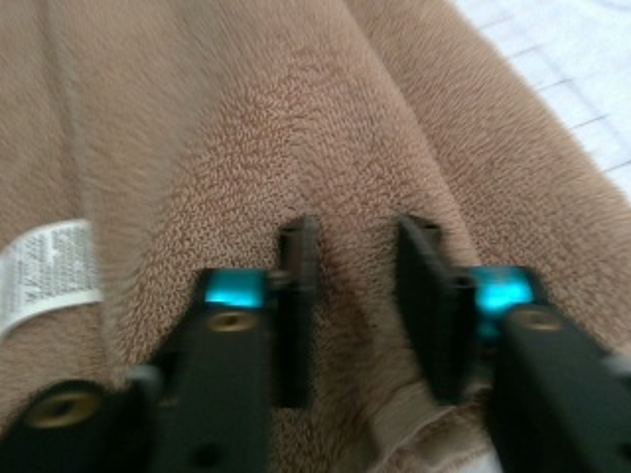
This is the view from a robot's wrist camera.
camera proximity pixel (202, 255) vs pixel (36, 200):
pixel (202, 255)
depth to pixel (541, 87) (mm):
157
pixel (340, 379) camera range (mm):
95
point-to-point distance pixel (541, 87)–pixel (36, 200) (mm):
182
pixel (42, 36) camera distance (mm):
188
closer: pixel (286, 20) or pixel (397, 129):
pixel (397, 129)
